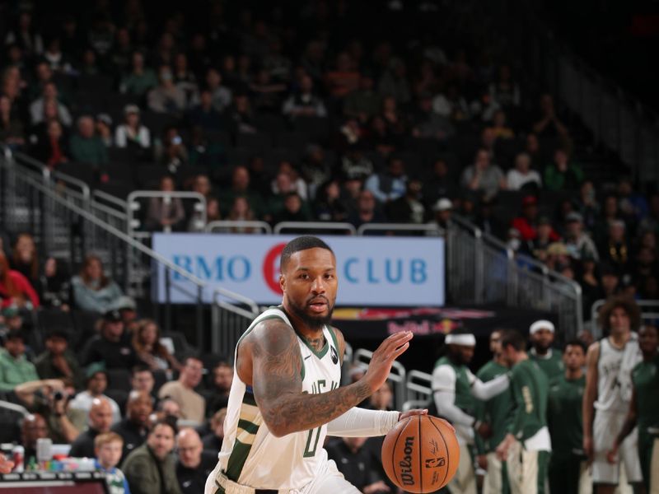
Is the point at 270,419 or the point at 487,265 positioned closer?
the point at 270,419

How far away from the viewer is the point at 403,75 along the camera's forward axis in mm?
22406

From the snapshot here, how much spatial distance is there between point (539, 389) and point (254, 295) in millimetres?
5916

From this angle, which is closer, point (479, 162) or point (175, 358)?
point (175, 358)

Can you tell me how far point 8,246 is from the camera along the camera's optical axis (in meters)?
15.0

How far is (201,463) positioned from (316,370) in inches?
221

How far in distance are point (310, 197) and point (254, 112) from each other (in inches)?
107

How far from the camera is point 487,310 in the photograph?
1633cm

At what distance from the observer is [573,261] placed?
1848 cm

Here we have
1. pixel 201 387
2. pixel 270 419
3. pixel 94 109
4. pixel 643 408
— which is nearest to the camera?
pixel 270 419

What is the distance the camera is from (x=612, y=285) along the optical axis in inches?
704

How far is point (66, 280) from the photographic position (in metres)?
15.0

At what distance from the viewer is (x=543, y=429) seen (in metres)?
11.5

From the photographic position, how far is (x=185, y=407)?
12508 millimetres

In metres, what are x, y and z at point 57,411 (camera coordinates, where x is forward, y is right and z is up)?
(11.56, -2.40, -1.45)

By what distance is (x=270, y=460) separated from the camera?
5582 mm

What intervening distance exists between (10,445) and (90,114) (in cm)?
889

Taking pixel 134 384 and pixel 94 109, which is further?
pixel 94 109

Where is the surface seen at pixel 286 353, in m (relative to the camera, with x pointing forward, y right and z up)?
(5.17, -0.17, -0.42)

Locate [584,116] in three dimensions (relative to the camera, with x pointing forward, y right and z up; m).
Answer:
(23.73, 4.61, 2.36)

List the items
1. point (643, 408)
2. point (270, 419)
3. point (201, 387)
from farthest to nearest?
point (201, 387) → point (643, 408) → point (270, 419)

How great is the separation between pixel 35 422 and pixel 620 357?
195 inches

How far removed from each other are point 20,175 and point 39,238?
81 cm
